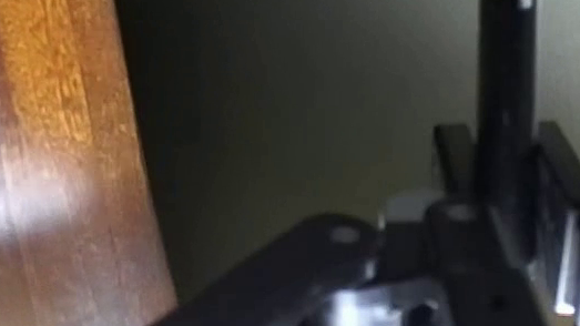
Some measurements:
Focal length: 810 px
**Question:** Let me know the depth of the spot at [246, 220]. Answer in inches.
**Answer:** 26.0in.

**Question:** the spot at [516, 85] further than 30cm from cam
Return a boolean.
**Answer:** False

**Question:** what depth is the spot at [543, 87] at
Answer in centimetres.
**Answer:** 42.4cm.

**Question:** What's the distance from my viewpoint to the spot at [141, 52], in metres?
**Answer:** 0.708m.

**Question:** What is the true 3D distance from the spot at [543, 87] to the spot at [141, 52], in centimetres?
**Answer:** 39.2cm.

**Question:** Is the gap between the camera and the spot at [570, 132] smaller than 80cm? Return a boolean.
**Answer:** True

